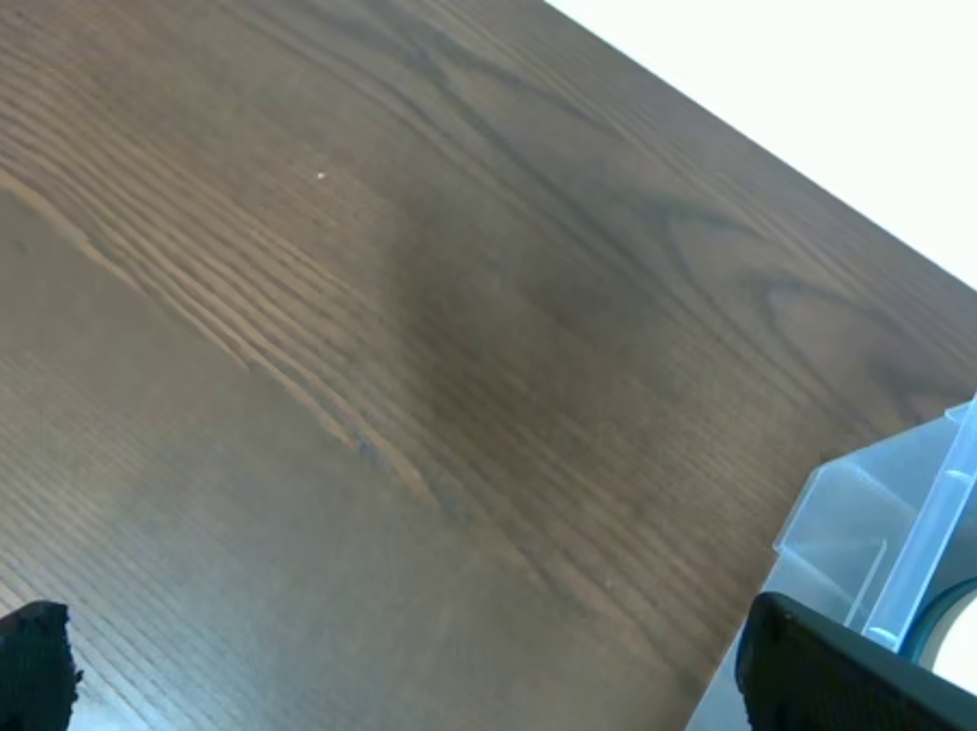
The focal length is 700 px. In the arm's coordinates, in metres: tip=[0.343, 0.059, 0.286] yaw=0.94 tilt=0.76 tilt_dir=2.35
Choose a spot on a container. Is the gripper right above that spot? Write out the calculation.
Container: pixel (939, 508)
Going straight down, the gripper lands at: (306, 607)
Offset right in the image ≈ 0.257 m
Offset up in the image ≈ 0.042 m
Image right, in the arm's axes = (cos(yaw), sin(yaw)) = (cos(0.94), sin(0.94)) = (0.590, 0.808)
Image up, in the arm's axes = (-sin(yaw), cos(yaw)) = (-0.808, 0.590)
Move = offset right · image right + offset up · image up = 0.257 · (0.590, 0.808) + 0.042 · (-0.808, 0.590) = (0.118, 0.232) m
Goal = tip + move = (0.343, 0.059) + (0.118, 0.232) = (0.461, 0.291) m
Length of the move = √(0.118² + 0.232²) = 0.260 m
Lined up (within 0.02 m)? 0.260 ≥ 0.02, so no
